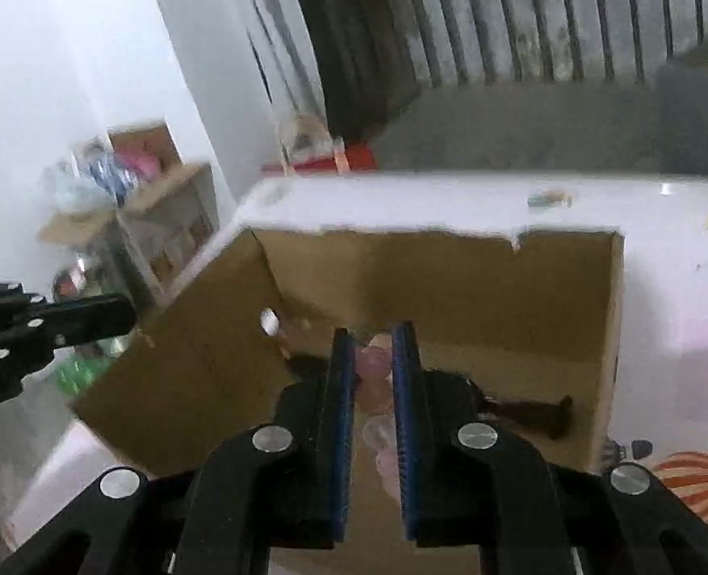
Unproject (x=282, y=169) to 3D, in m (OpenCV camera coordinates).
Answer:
(-0.215, -0.352, 1.451)

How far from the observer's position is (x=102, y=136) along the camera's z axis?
1558 millimetres

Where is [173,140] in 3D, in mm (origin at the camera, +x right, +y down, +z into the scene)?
(-559, -438, 1410)

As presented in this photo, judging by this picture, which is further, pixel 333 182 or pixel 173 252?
pixel 173 252

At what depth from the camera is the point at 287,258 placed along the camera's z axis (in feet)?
1.37

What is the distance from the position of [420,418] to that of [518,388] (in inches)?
10.91

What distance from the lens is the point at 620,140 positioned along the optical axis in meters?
1.49

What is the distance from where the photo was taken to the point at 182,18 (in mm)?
1153

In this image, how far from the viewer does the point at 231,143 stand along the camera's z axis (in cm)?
139.2

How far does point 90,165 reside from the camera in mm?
1334

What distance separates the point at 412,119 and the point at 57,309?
214.3cm

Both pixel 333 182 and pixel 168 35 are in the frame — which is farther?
pixel 168 35

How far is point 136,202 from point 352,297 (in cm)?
108.6

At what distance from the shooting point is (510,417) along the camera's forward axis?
31.9 cm

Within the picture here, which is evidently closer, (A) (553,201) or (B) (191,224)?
(A) (553,201)

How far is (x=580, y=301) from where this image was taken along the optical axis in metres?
0.31

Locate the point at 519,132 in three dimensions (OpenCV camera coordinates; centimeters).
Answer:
(63.7, -58.6, 176.4)

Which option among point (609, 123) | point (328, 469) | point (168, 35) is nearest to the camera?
point (328, 469)

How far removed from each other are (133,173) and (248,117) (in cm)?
39.1

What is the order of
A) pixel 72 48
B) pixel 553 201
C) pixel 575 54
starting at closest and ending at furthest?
pixel 553 201 < pixel 72 48 < pixel 575 54

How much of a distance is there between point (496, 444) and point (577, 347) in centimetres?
29.2

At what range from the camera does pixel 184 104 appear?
4.205ft

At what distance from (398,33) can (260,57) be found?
1.21 metres
